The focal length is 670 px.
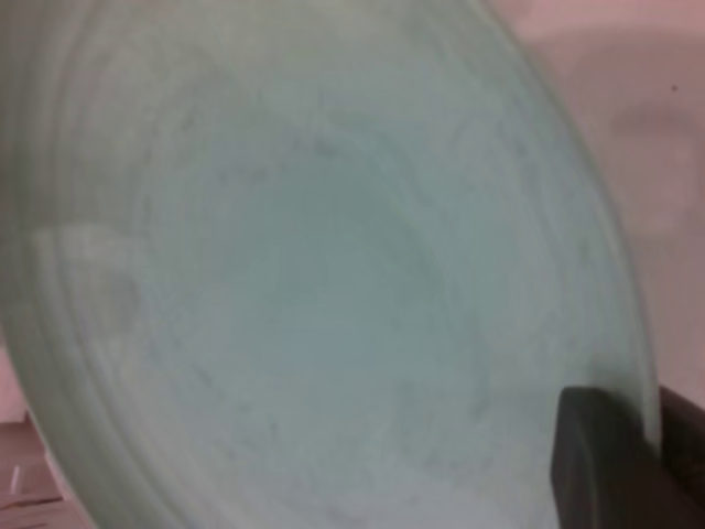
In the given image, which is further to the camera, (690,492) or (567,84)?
(567,84)

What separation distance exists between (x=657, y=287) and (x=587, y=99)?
6.7 centimetres

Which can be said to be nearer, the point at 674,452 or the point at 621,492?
the point at 621,492

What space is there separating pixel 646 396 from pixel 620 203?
11.0 centimetres

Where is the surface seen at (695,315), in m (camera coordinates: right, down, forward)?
(0.101, 0.013, 0.195)

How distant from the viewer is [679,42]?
0.670 feet

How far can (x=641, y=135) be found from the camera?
211 mm

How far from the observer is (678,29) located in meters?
0.205

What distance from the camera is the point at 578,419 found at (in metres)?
0.109

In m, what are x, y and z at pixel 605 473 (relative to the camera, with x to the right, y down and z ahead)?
(0.036, 0.028, 0.094)

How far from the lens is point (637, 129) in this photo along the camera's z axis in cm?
21.2

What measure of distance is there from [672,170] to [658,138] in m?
0.011

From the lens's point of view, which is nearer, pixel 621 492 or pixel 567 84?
pixel 621 492

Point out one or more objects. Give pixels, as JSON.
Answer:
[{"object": "plate", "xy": [308, 276]}]

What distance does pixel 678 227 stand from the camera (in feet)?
0.660

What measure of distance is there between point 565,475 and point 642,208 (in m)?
0.129

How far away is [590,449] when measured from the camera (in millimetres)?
100

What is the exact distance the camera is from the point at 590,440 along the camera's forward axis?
103mm
